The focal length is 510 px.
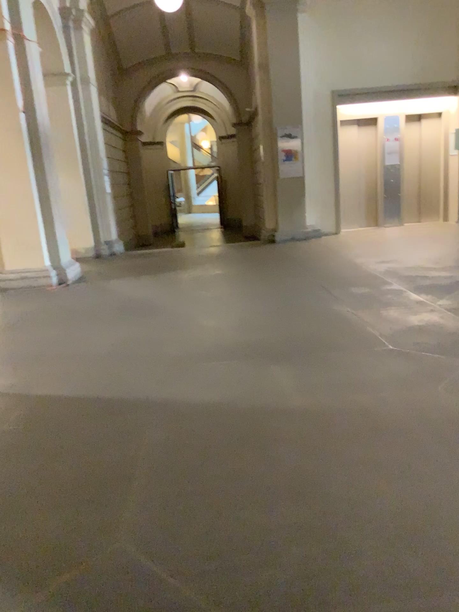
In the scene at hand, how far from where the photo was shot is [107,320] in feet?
15.6

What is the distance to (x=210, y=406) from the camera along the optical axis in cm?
286

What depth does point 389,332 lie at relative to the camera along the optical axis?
12.6 ft

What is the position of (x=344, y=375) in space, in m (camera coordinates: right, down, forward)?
(0.71, 0.47, 3.11)

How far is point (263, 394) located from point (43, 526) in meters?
1.40

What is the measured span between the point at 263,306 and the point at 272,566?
3295 mm

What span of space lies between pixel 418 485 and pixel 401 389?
3.03 feet

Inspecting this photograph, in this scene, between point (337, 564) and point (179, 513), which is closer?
point (337, 564)

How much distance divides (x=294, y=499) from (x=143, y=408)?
120cm

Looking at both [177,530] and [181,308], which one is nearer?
[177,530]

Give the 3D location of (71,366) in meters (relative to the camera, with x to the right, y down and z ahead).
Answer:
(-1.13, 0.48, 3.66)

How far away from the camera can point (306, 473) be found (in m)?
2.12

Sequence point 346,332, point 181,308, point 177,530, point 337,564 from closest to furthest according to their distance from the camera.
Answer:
point 337,564 → point 177,530 → point 346,332 → point 181,308

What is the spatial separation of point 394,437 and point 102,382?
73.4 inches

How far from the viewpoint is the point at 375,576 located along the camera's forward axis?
1.56 m

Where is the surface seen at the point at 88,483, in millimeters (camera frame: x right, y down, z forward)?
(-600, 787, 2174)

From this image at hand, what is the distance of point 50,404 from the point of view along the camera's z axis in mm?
3037

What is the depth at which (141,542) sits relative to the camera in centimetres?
179

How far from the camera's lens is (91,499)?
2.06m

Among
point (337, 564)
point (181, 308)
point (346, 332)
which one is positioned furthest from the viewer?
point (181, 308)

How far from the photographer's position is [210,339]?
13.1ft

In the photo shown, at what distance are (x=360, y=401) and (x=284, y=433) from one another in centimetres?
52
